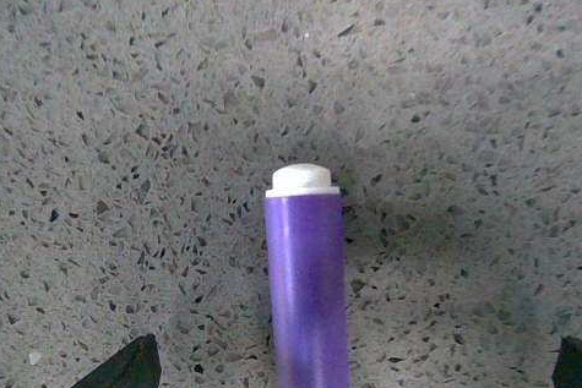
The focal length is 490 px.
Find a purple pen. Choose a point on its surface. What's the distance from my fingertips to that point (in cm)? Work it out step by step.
Where the fingertips would meet: pixel (350, 355), depth: about 10.2 cm
Purple pen: pixel (303, 206), depth: about 9.4 cm
Forward = object depth - fingertip depth = 9.4 - 10.2 = -0.8 cm
Right of the fingertips: about -1.0 cm
Down from the fingertips: about -3.0 cm
Straight-line distance = sqrt(forward^2 + right^2 + down^2) = sqrt((-0.8)^2 + (-1.0)^2 + (-3.0)^2) = 3.3 cm
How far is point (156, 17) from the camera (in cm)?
10.7
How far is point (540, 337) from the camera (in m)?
0.11
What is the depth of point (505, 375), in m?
0.11
